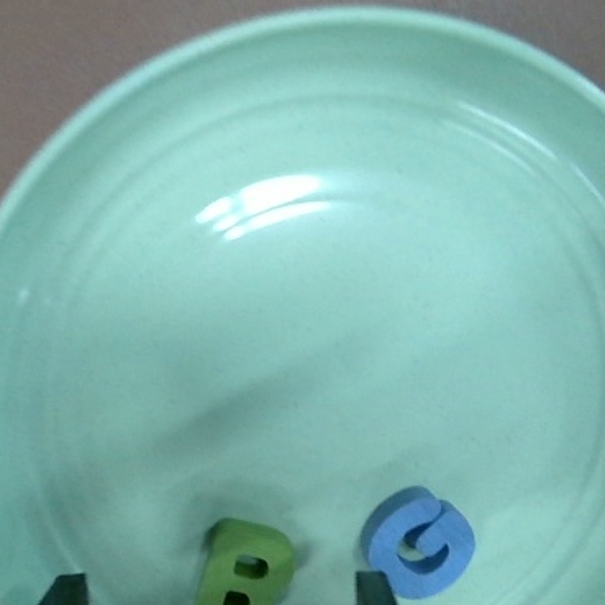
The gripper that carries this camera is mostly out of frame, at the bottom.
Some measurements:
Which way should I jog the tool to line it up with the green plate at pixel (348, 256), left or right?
right
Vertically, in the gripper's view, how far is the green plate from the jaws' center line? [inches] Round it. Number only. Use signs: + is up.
3
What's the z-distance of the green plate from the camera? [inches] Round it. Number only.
7
